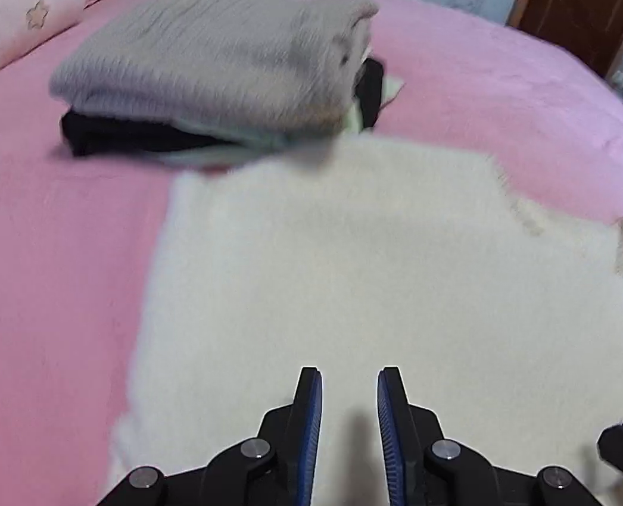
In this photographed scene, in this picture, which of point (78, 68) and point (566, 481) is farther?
point (78, 68)

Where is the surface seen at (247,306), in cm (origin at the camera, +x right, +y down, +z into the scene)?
(-2.8, 2.3, 15.6)

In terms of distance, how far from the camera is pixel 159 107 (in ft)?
0.706

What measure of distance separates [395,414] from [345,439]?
0.049 meters

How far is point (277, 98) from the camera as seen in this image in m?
0.206

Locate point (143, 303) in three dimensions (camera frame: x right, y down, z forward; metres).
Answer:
(-0.074, 0.021, 0.148)

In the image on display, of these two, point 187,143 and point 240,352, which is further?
point 187,143

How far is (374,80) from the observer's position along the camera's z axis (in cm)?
33.1

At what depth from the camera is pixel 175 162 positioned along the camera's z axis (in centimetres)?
24.2

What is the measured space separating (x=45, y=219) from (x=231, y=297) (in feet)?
0.534

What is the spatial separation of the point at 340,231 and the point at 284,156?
0.222ft

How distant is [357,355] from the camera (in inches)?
5.81

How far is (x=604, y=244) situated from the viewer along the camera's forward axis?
239 millimetres

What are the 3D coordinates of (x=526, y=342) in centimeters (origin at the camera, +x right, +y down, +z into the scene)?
(11.0, 4.5, 16.1)

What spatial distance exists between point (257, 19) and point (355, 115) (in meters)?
0.117

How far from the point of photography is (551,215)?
25.5cm

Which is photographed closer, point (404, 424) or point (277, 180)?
point (404, 424)

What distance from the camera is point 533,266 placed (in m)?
0.199

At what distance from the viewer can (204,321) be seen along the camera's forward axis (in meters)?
0.148

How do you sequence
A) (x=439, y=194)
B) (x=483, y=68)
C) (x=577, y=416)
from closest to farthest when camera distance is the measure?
1. (x=577, y=416)
2. (x=439, y=194)
3. (x=483, y=68)

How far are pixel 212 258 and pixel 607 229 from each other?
0.331 metres

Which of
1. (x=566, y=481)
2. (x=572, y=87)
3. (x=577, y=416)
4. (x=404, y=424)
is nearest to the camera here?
(x=566, y=481)

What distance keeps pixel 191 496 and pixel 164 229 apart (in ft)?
0.469
